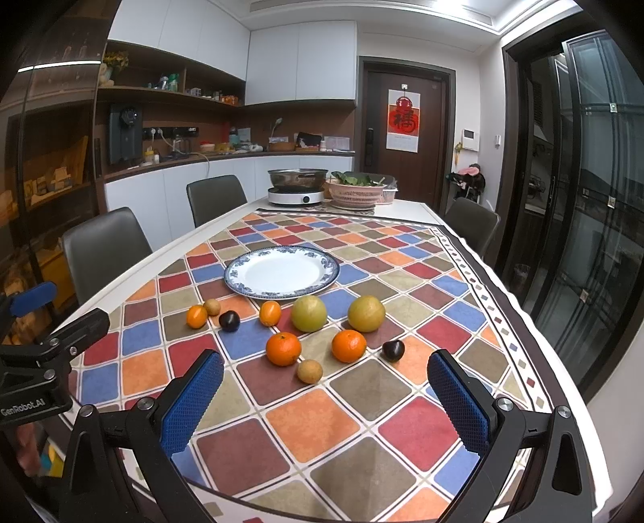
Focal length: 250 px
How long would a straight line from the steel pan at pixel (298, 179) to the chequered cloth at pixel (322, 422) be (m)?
0.891 meters
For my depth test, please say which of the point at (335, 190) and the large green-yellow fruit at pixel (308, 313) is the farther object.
the point at (335, 190)
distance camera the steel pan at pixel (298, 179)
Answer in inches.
36.3 inches
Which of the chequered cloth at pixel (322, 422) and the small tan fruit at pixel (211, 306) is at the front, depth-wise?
the chequered cloth
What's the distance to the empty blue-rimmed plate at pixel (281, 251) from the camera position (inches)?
21.5 inches
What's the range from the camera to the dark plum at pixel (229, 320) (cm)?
30.9 centimeters
